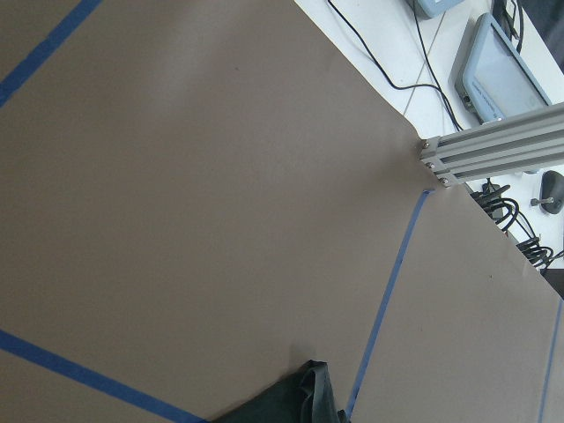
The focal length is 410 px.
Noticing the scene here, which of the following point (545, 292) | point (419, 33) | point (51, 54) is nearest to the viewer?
point (51, 54)

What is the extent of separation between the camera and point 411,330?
0.48 metres

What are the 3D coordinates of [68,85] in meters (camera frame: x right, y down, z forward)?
(-0.156, -0.093, 0.298)

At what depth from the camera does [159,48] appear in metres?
0.34

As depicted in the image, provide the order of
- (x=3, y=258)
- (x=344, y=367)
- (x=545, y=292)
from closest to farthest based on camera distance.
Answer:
(x=3, y=258) → (x=344, y=367) → (x=545, y=292)

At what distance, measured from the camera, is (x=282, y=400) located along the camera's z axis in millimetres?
363

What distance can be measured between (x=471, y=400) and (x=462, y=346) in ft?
0.23

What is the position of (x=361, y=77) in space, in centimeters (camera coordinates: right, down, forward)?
(9.3, -15.9, 48.0)

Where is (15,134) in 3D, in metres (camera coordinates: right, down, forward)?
(-0.180, -0.054, 0.275)

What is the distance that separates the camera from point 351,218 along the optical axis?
1.461 ft

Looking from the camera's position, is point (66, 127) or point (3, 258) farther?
point (66, 127)

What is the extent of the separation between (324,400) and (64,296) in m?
0.25

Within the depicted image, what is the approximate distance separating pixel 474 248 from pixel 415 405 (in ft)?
0.77

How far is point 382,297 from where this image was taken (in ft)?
1.50

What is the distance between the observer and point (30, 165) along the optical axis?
27.9 cm

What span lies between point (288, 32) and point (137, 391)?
1.182 ft

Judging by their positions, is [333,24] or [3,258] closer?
[3,258]

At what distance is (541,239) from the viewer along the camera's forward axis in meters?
0.91

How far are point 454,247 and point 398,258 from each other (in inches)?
4.52

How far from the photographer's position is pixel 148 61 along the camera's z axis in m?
0.34

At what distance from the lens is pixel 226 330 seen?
13.64 inches

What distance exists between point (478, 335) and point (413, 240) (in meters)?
0.18

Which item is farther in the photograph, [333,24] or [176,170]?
[333,24]
